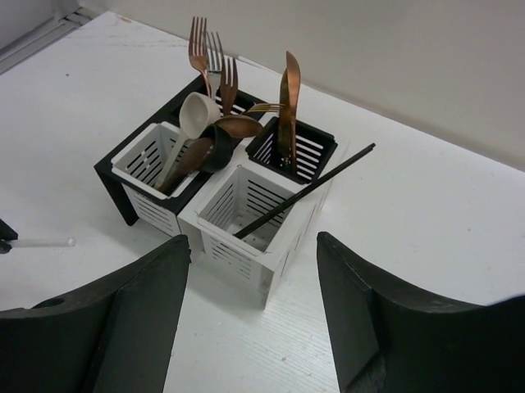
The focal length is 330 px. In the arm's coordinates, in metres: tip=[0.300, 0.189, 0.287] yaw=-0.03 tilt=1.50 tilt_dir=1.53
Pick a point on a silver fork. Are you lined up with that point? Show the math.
Silver fork: pixel (216, 55)
Spot straight below the gripper: (242, 353)
Error right in the picture: about -0.046 m
Error up in the picture: about 0.311 m
Picture right, in the arm's axes = (cos(yaw), sin(yaw)) = (cos(-0.03), sin(-0.03)) = (1.000, -0.030)
Picture up, in the arm's axes = (-sin(yaw), cos(yaw)) = (0.030, 1.000)
Move = error right * picture right + error up * picture up = -0.046 * (1.000, -0.030) + 0.311 * (0.030, 1.000) = (-0.037, 0.312) m
New position = tip + move = (0.300, 0.189) + (-0.037, 0.312) = (0.263, 0.501) m
Length of the move = sqrt((-0.037)^2 + 0.312^2) = 0.314 m
Lined up (within 0.02 m)? 0.314 >= 0.02, so no
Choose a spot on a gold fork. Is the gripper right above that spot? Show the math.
Gold fork: pixel (198, 34)
Spot straight below the gripper: (242, 353)
Error right in the picture: about -0.069 m
Error up in the picture: about 0.327 m
Picture right, in the arm's axes = (cos(yaw), sin(yaw)) = (cos(-0.03), sin(-0.03)) = (1.000, -0.030)
Picture up, in the arm's axes = (-sin(yaw), cos(yaw)) = (0.030, 1.000)
Move = error right * picture right + error up * picture up = -0.069 * (1.000, -0.030) + 0.327 * (0.030, 1.000) = (-0.059, 0.329) m
New position = tip + move = (0.300, 0.189) + (-0.059, 0.329) = (0.241, 0.518) m
Length of the move = sqrt((-0.059)^2 + 0.329^2) = 0.334 m
Lined up (within 0.02 m)? 0.334 >= 0.02, so no
